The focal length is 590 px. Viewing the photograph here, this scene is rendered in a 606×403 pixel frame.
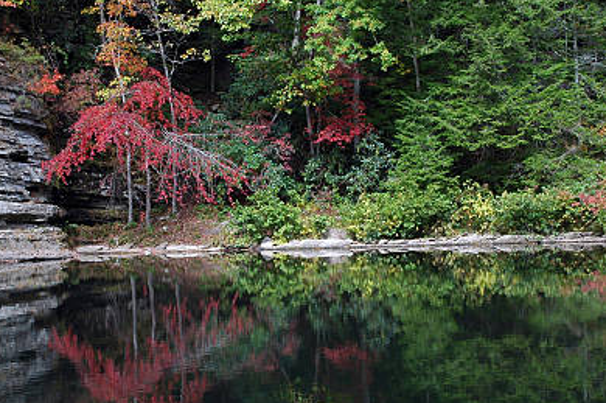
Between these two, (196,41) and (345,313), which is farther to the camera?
(196,41)

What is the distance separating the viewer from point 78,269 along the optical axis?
11815 millimetres

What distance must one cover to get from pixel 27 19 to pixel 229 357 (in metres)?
16.4

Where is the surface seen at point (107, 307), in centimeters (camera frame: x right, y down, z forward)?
(-239, 129, 711)

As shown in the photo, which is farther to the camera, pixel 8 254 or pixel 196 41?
pixel 196 41

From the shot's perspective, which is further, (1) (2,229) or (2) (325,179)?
(2) (325,179)

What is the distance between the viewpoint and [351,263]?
11527mm

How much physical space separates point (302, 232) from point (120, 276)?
6415 mm

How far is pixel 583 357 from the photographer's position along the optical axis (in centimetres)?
421

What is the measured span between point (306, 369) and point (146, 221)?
13.3 metres

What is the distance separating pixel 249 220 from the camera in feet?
51.7

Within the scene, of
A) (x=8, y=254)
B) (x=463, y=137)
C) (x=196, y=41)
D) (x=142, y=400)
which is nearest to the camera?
(x=142, y=400)

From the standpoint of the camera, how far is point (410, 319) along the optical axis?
18.9 ft

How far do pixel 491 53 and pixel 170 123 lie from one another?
912 centimetres

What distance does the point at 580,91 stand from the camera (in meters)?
17.1

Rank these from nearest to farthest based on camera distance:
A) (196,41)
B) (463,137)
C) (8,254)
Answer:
(8,254)
(463,137)
(196,41)

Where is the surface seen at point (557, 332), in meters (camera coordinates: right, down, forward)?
(2.09, 1.08, 4.98)

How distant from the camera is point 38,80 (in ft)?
50.2

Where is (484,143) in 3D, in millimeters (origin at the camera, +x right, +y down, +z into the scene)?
(4895, -1545, 16540)

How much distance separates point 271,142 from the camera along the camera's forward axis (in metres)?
17.4

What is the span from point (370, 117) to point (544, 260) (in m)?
9.37

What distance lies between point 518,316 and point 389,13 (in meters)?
13.9

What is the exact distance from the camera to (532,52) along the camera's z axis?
1808cm
